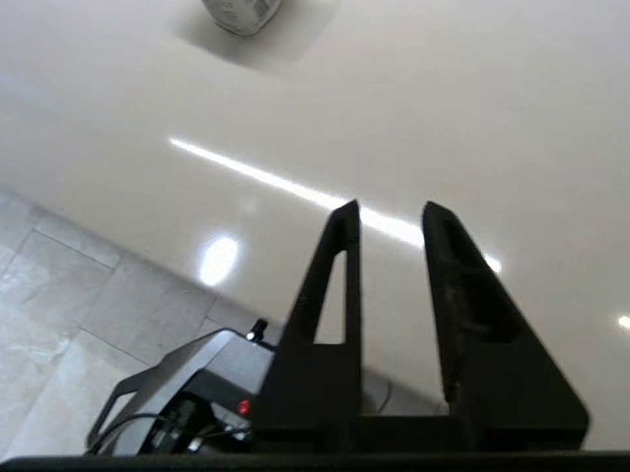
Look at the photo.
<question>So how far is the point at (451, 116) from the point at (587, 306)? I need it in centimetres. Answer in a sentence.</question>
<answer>The 3D distance between the point at (451, 116) and the point at (587, 306) comes to 13.2 centimetres.</answer>
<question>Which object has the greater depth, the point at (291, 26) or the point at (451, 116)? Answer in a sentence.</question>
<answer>In terms of distance to the camera, between the point at (291, 26) and the point at (451, 116) the larger belongs to the point at (291, 26).</answer>
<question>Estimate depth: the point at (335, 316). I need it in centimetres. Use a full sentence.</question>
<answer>The camera's distance to the point at (335, 316) comes out to 24.1 centimetres.</answer>
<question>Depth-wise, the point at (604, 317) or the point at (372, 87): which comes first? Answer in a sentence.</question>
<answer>Of the point at (604, 317) and the point at (372, 87), the lower depth value goes to the point at (604, 317).</answer>
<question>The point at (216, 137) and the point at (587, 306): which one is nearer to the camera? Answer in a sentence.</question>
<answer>Out of the point at (216, 137) and the point at (587, 306), closest to the camera is the point at (587, 306).</answer>
